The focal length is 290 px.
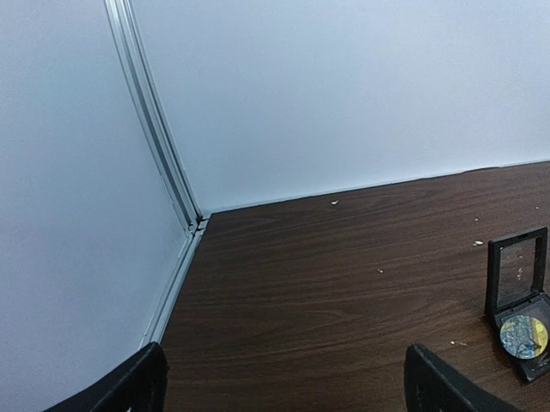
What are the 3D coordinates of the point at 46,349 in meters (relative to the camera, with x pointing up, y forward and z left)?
(-0.118, 0.175, 0.205)

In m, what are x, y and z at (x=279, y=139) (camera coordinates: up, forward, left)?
(0.119, 0.447, 0.004)

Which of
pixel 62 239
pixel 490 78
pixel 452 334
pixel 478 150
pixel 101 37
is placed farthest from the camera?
pixel 478 150

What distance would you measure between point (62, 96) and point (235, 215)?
30.6 cm

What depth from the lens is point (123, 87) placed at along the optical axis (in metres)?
0.356

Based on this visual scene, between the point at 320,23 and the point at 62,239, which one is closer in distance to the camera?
the point at 62,239

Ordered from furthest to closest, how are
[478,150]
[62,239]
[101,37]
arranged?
1. [478,150]
2. [101,37]
3. [62,239]

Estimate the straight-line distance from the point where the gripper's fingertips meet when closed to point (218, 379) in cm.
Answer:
16.4

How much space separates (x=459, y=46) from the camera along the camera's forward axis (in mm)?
347

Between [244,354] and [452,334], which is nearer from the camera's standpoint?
[452,334]

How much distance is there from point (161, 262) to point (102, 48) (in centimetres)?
32.6

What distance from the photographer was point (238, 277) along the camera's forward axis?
1.084 ft

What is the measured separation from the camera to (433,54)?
0.360 meters

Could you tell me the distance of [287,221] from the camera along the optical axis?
16.20 inches

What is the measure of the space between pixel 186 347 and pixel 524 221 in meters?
0.429

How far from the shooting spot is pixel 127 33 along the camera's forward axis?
343mm

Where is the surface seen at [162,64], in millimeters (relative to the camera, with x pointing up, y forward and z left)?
(238, 391, 189)

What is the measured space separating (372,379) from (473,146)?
43.2cm

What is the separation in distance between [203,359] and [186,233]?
0.285 m

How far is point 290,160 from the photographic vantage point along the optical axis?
463 mm

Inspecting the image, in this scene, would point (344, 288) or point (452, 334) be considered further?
point (344, 288)

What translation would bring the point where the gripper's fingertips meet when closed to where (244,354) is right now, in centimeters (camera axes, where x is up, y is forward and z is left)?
(-7.2, 14.5, 3.5)

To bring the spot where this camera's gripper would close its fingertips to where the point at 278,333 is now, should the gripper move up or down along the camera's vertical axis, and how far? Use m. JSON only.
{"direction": "down", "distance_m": 0.057}

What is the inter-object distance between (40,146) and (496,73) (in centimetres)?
64.1

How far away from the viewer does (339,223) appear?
0.379 meters

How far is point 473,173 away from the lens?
413mm

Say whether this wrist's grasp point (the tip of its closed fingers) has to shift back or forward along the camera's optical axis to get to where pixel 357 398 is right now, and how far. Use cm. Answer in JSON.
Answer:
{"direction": "forward", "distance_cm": 8.8}
